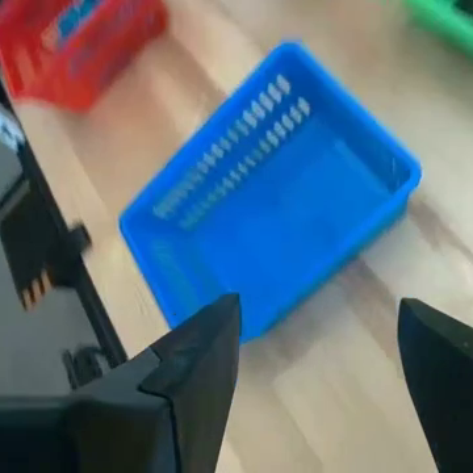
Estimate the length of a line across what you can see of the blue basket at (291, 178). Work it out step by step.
Real size: about 15.1 cm
Edge pixels: (161, 308), (361, 107)
Size in the image = sqrt((361 - 161)^2 + (308 - 107)^2) = 284 px
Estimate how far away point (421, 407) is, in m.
0.091
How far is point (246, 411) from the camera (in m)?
0.266
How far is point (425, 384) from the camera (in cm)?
8.9
